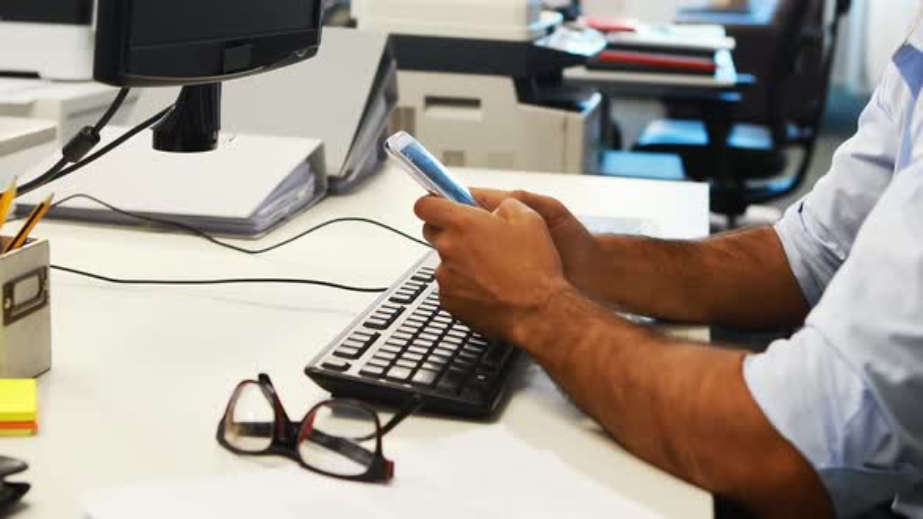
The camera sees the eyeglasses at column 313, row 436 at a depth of 1.32 m.
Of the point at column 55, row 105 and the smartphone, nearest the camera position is the smartphone.
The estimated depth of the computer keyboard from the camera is 1.44 m.
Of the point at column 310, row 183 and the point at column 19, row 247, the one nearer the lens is the point at column 19, row 247.
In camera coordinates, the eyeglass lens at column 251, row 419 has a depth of 1.36 m.
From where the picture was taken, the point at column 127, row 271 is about 1.73 m away.
